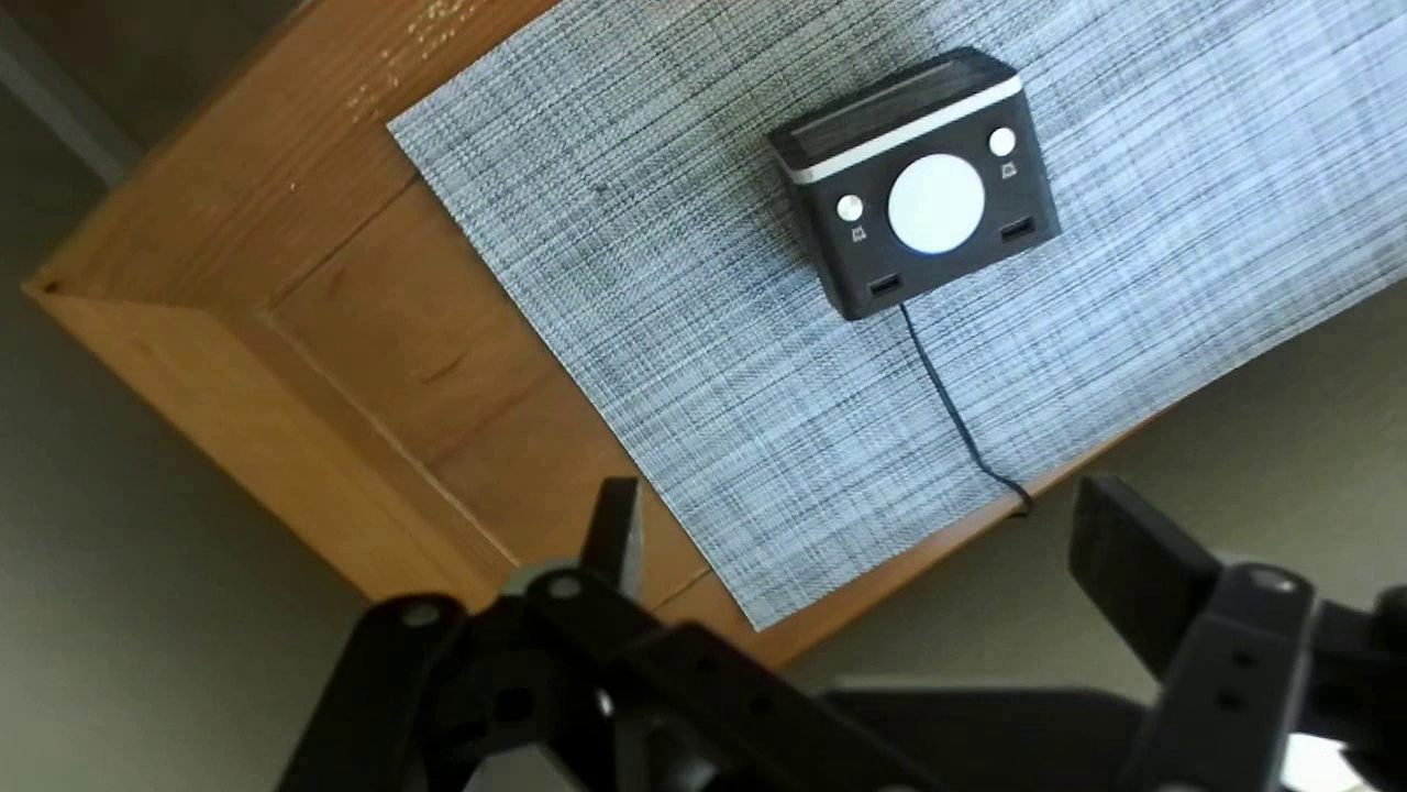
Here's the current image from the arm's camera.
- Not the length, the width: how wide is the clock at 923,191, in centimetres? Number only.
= 9.9
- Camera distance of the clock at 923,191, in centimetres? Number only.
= 33.0
